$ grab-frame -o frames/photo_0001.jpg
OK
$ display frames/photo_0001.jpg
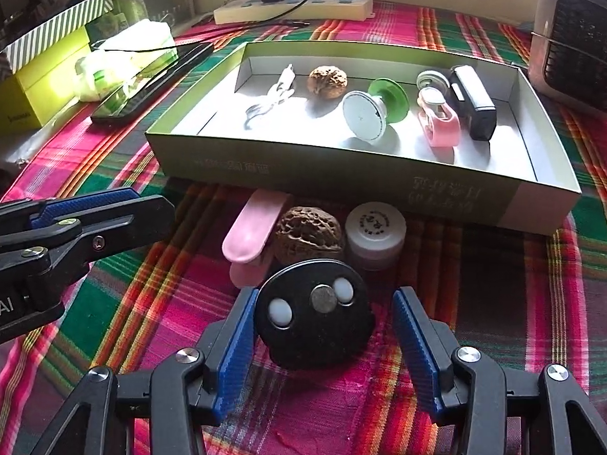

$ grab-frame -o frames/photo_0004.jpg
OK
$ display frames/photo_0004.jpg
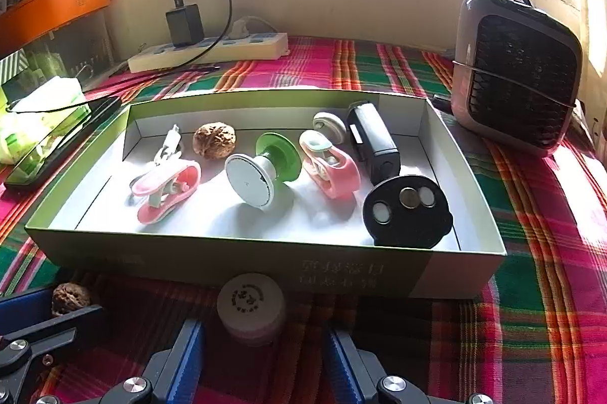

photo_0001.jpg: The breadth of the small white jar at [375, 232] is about 2.6 centimeters.
